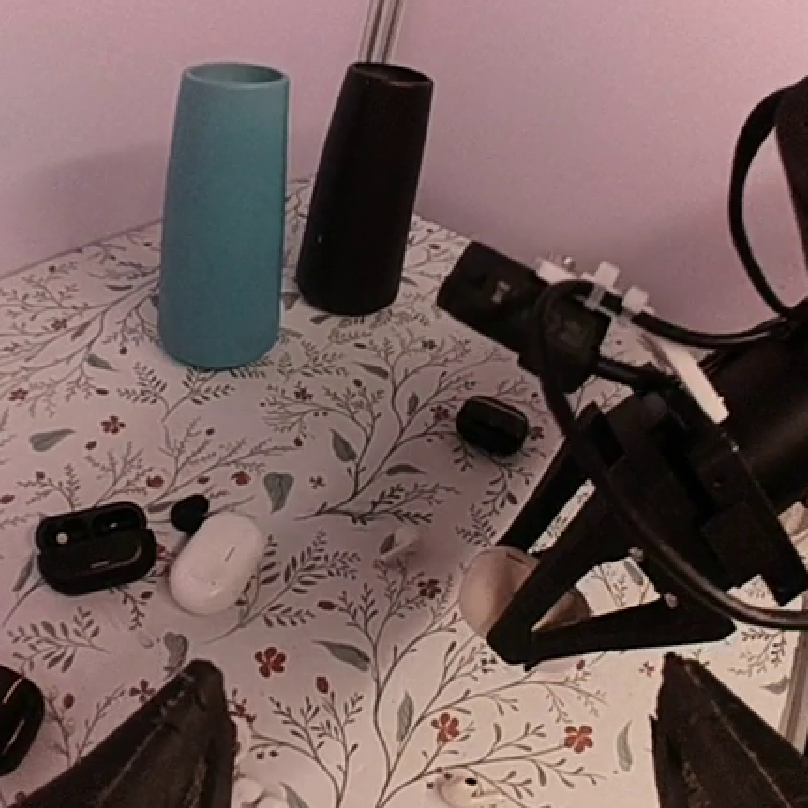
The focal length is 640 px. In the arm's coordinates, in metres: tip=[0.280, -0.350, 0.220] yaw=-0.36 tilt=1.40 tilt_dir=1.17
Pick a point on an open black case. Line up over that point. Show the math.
Open black case: at (92, 546)
Going straight down, the gripper lands: below the picture
Gap right in the picture ≈ -0.140 m
Gap up in the picture ≈ 0.140 m
Picture right, in the arm's axes = (cos(yaw), sin(yaw)) = (cos(-0.36), sin(-0.36)) = (0.936, -0.352)
Picture up, in the arm's axes = (-sin(yaw), cos(yaw)) = (0.352, 0.936)
Move = gap right · picture right + gap up · picture up = -0.140 · (0.936, -0.352) + 0.140 · (0.352, 0.936) = (-0.082, 0.180) m
New position = tip + move = (0.280, -0.350) + (-0.082, 0.180) = (0.198, -0.170) m
Length of the move = √((-0.082)² + 0.180²) = 0.198 m
Lined up to begin with (within 0.02 m)? 0.198 ≥ 0.02, so no
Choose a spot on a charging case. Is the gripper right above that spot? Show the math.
Charging case: at (499, 587)
Going straight down, the gripper lands: below the picture
Gap right in the picture ≈ 0.041 m
Gap up in the picture ≈ 0.087 m
Picture right, in the arm's axes = (cos(yaw), sin(yaw)) = (cos(-0.36), sin(-0.36)) = (0.936, -0.352)
Picture up, in the arm's axes = (-sin(yaw), cos(yaw)) = (0.352, 0.936)
Move = gap right · picture right + gap up · picture up = 0.041 · (0.936, -0.352) + 0.087 · (0.352, 0.936) = (0.069, 0.067) m
New position = tip + move = (0.280, -0.350) + (0.069, 0.067) = (0.349, -0.283) m
Length of the move = √(0.069² + 0.067²) = 0.096 m
Lined up (within 0.02 m)? 0.096 ≥ 0.02, so no
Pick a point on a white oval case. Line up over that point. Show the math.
White oval case: at (214, 561)
Going straight down, the gripper lands: below the picture
Gap right in the picture ≈ -0.075 m
Gap up in the picture ≈ 0.150 m
Picture right, in the arm's axes = (cos(yaw), sin(yaw)) = (cos(-0.36), sin(-0.36)) = (0.936, -0.352)
Picture up, in the arm's axes = (-sin(yaw), cos(yaw)) = (0.352, 0.936)
Move = gap right · picture right + gap up · picture up = -0.075 · (0.936, -0.352) + 0.150 · (0.352, 0.936) = (-0.017, 0.167) m
New position = tip + move = (0.280, -0.350) + (-0.017, 0.167) = (0.263, -0.183) m
Length of the move = √((-0.017)² + 0.167²) = 0.168 m
Lined up to begin with (within 0.02 m)? 0.168 ≥ 0.02, so no
